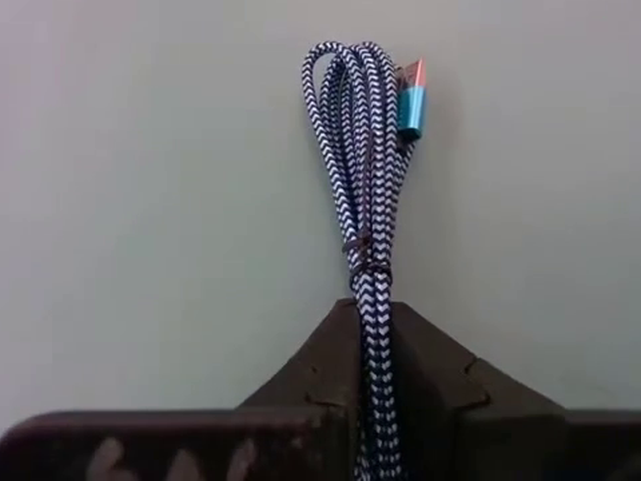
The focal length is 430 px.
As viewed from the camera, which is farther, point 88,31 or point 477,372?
point 88,31

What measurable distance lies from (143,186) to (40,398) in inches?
2.27

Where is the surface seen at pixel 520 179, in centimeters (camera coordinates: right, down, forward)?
(5.7, -1.7, 12.2)

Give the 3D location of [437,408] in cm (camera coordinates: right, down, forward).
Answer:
(1.7, 2.4, 6.2)

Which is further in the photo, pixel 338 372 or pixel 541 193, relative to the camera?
pixel 541 193

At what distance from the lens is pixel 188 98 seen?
0.135 metres

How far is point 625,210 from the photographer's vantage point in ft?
0.394

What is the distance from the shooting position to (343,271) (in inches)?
4.50

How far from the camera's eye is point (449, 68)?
140 millimetres

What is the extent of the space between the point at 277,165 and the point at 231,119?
22 mm

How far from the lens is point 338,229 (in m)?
0.119

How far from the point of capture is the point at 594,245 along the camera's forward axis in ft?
0.381

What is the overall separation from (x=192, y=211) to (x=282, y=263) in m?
0.029

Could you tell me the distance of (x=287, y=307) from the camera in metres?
0.109

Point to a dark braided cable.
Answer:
(362,174)

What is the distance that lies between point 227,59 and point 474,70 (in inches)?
3.18

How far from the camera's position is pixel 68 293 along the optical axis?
109mm
